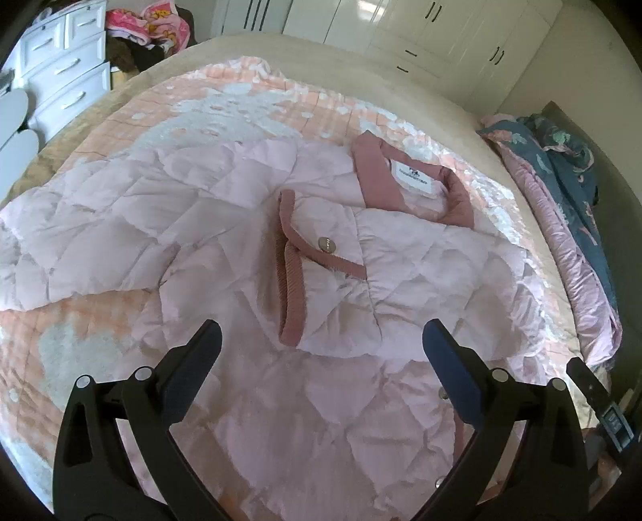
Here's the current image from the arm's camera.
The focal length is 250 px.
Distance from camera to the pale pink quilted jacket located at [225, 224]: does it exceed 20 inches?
No.

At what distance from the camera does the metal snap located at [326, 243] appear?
7.9 inches.

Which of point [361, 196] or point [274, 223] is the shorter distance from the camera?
Point [274, 223].

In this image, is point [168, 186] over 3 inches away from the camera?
Yes.

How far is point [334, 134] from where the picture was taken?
16.0 inches.

